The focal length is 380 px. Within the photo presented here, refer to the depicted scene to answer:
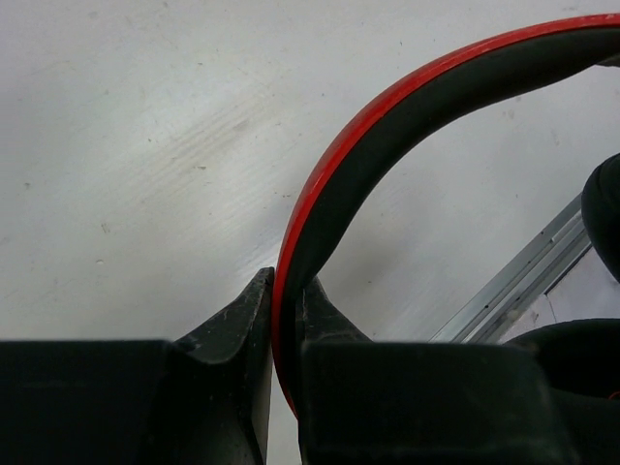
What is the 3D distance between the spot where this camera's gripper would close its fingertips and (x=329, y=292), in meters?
0.120

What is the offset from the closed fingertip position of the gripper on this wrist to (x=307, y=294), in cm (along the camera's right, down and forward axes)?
(0.7, 0.0, -3.7)

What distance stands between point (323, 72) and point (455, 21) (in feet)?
0.407

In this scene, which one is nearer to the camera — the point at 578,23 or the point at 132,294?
the point at 578,23

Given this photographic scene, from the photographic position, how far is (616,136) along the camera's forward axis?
1.169ft

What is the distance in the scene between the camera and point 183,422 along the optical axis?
0.146 feet

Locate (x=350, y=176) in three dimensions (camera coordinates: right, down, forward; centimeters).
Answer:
(1.3, -1.7, 10.6)

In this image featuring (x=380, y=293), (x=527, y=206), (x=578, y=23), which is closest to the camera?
(x=578, y=23)

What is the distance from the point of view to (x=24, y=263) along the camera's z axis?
0.675ft

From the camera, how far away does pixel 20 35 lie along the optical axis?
202 millimetres

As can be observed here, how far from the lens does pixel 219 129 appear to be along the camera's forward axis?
0.238m

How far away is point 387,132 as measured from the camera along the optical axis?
10.3 centimetres

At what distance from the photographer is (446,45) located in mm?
291

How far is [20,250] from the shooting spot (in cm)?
20.5

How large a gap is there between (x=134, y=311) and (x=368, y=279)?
15.6 centimetres

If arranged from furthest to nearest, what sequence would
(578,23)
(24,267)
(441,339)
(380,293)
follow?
(441,339), (380,293), (24,267), (578,23)

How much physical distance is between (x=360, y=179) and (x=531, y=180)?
0.284 m

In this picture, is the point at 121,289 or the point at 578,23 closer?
the point at 578,23

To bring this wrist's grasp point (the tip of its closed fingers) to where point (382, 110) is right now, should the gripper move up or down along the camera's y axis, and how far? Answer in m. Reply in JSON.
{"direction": "up", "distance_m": 0.051}

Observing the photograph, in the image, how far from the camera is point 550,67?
0.098m

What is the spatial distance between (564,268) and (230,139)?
1.019ft

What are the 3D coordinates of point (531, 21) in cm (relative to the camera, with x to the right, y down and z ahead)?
(19.4, -18.2, 31.9)

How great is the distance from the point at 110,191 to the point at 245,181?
0.079m

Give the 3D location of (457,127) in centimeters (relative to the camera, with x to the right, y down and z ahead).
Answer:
(12.2, -8.5, 29.7)

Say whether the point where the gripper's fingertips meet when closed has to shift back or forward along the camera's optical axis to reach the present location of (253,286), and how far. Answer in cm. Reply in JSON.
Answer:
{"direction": "back", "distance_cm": 2.7}

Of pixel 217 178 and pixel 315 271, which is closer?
pixel 315 271

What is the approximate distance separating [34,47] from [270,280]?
0.638ft
